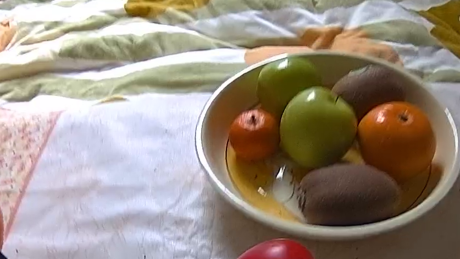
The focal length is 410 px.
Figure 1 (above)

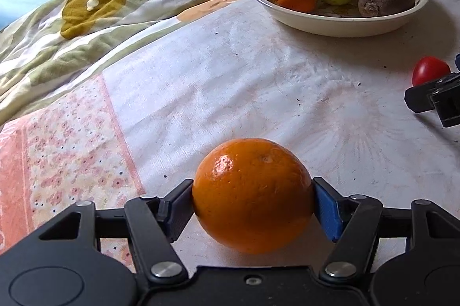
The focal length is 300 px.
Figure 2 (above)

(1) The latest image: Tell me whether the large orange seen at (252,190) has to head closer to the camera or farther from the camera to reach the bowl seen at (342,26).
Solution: farther
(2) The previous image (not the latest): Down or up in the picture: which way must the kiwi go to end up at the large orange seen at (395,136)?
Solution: up
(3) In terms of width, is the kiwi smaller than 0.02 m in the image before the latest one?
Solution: no
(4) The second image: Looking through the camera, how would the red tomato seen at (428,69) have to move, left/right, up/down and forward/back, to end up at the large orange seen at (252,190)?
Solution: left: 0.133 m / down: 0.067 m / back: 0.075 m
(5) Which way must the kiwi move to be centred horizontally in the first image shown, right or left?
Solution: left
